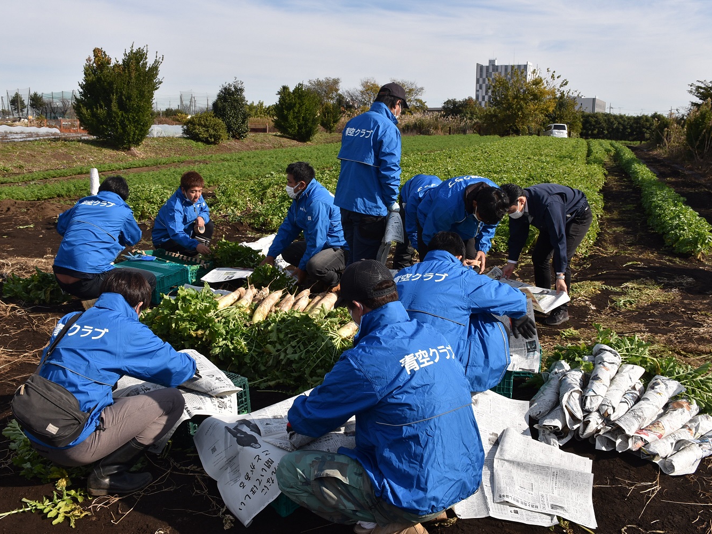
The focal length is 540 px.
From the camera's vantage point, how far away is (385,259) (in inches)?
255

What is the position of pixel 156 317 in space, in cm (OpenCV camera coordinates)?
(-177, 45, 483)

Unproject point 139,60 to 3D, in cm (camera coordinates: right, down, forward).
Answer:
(-1167, -1116, 2924)

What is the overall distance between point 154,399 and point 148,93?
1170 inches

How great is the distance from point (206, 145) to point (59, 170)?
14.0m

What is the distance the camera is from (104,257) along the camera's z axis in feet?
19.5

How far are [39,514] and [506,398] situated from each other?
3.16 metres

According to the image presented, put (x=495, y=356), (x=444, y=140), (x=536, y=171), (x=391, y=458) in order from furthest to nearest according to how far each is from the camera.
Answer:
(x=444, y=140) > (x=536, y=171) > (x=495, y=356) > (x=391, y=458)

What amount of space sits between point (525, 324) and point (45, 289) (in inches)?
217

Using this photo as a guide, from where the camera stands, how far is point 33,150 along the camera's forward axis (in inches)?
948

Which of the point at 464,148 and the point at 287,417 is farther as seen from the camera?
the point at 464,148

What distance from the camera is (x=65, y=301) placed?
6.52 metres

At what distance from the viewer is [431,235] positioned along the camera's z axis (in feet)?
18.4

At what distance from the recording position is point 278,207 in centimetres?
1141

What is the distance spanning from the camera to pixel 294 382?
14.6ft

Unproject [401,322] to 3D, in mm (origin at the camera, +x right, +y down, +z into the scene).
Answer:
(234, 285, 2782)

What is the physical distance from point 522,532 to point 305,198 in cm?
421

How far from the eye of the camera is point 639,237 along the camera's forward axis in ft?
37.0

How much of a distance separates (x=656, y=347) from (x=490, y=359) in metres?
2.59

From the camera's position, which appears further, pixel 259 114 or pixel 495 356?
pixel 259 114

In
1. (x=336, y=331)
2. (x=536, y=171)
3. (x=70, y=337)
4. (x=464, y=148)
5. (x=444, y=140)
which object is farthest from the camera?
(x=444, y=140)

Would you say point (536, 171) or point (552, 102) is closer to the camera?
point (536, 171)

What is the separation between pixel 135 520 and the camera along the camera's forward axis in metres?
3.10
